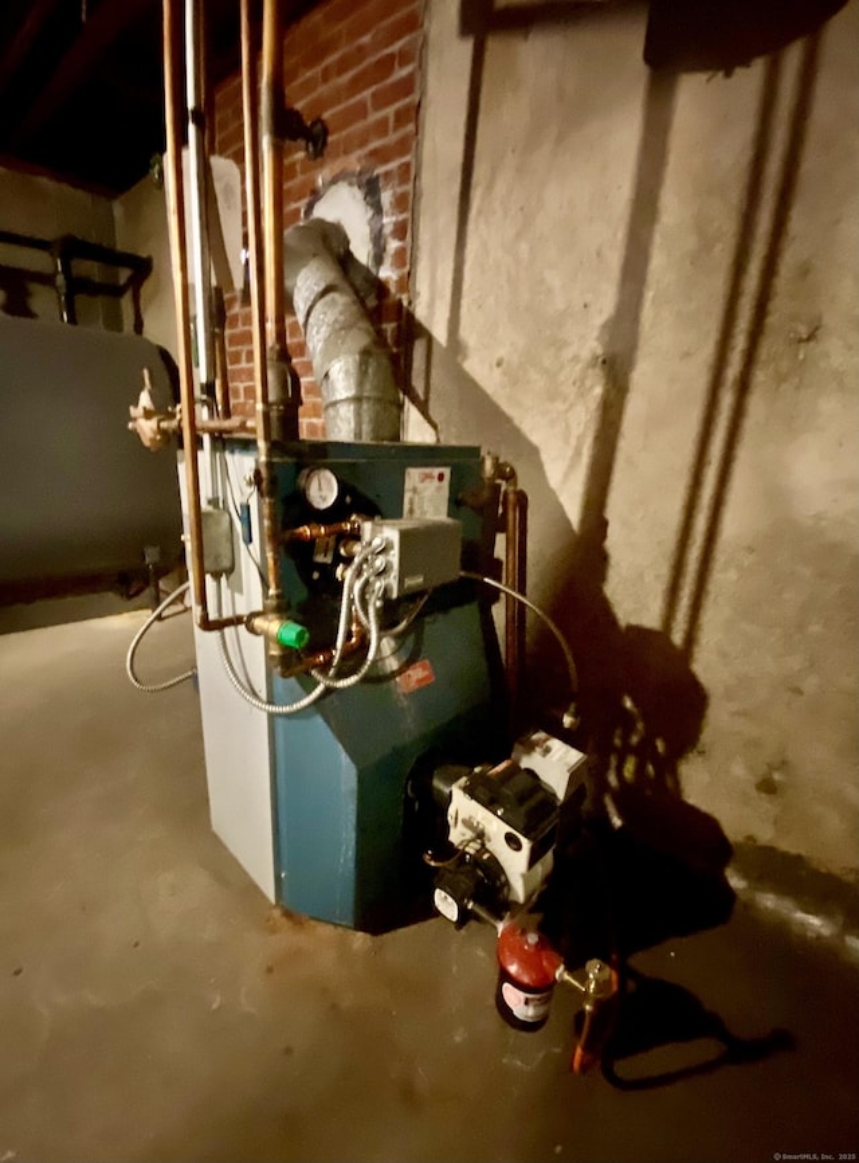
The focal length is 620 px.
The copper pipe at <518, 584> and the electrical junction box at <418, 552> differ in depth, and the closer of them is the electrical junction box.
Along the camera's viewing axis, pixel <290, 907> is 4.0 feet out.
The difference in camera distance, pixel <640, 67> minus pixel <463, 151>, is -0.8 feet.
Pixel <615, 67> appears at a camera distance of 4.1 feet.
